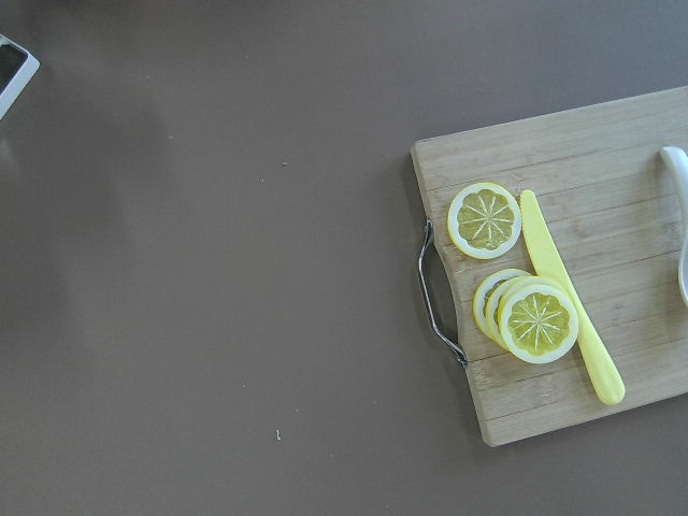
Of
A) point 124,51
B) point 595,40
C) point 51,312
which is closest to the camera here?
point 51,312

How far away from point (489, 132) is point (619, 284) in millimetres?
156

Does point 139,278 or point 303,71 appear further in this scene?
point 303,71

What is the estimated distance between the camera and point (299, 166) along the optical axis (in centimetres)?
39.3

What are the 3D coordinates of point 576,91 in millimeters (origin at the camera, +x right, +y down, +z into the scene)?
(194, -142, 418)

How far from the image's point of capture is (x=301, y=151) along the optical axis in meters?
0.394

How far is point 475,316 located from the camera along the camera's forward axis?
1.222ft

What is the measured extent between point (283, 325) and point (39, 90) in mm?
261

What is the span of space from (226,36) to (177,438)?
1.025 feet

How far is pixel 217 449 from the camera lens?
1.198 ft

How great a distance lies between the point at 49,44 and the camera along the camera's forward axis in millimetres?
389

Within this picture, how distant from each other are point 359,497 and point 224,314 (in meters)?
0.168

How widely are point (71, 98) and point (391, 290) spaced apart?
0.289 metres

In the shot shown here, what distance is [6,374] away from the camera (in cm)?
36.0

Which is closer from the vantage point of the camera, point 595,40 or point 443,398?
point 443,398

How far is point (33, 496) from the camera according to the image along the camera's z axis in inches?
13.88

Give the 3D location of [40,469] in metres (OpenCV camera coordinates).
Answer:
(-0.217, 0.149, 0.355)

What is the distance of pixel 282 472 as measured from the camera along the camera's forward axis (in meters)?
0.367

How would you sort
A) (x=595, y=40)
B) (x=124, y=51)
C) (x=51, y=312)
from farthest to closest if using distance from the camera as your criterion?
(x=595, y=40), (x=124, y=51), (x=51, y=312)

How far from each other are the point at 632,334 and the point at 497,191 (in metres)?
0.153

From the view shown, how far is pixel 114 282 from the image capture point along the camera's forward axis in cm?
37.3

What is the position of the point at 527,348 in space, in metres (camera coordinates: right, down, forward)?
(0.131, 0.063, 0.359)

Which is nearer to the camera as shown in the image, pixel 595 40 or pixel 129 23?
pixel 129 23
